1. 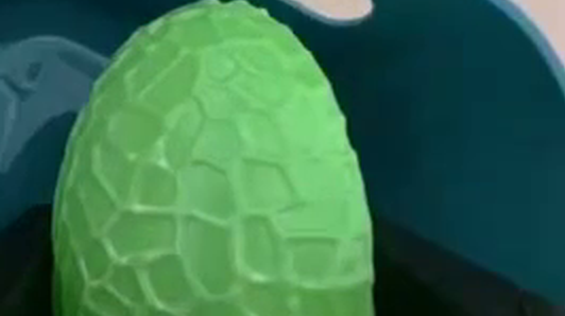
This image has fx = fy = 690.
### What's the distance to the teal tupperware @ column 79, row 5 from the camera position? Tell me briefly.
Looks like 5.0 inches.

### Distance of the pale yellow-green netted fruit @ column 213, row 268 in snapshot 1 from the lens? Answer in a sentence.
The depth is 2.9 inches.

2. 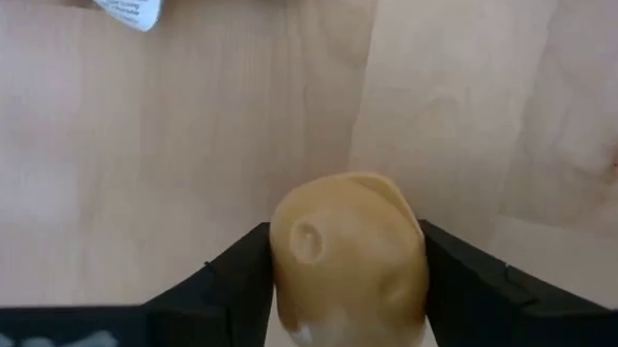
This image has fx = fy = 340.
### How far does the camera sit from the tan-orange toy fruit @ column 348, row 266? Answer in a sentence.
The depth is 3.1 inches.

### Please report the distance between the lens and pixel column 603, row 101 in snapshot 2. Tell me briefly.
Close to 3.6 inches.

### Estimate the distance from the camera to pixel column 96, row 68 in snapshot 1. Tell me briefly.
5.2 inches from the camera.

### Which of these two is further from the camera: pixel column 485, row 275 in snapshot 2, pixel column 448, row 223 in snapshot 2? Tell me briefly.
Farther: pixel column 448, row 223 in snapshot 2

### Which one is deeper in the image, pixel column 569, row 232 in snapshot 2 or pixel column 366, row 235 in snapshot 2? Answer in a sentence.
Pixel column 569, row 232 in snapshot 2 is the farther one.

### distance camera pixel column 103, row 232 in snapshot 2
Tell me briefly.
About 5.6 inches.

